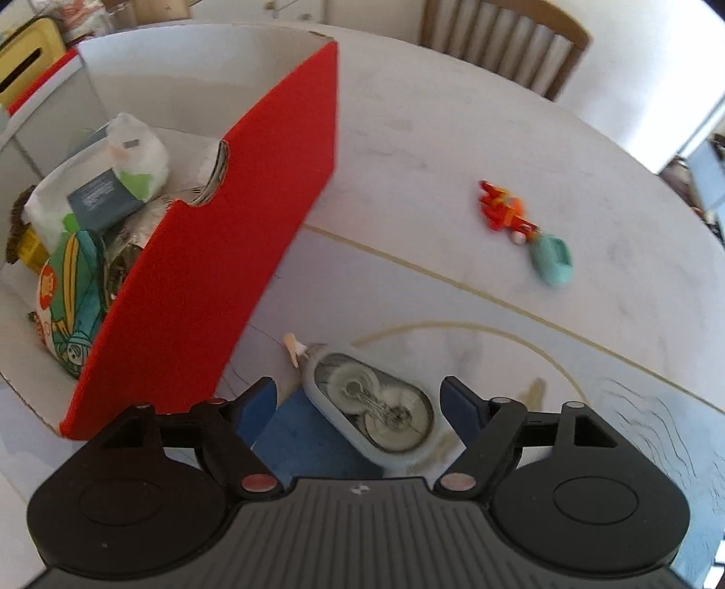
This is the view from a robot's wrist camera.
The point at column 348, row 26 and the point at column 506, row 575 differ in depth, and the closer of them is the point at column 506, row 575.
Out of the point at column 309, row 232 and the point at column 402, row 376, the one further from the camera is the point at column 309, row 232.
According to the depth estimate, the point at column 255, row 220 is 15.3 cm from the camera.
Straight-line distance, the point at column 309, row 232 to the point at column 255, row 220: 7.1 cm.
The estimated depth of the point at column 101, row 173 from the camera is 17.0 cm.
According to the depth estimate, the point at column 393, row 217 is 23.1 cm from the camera.
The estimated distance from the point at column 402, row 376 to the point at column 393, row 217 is 11.1 cm.
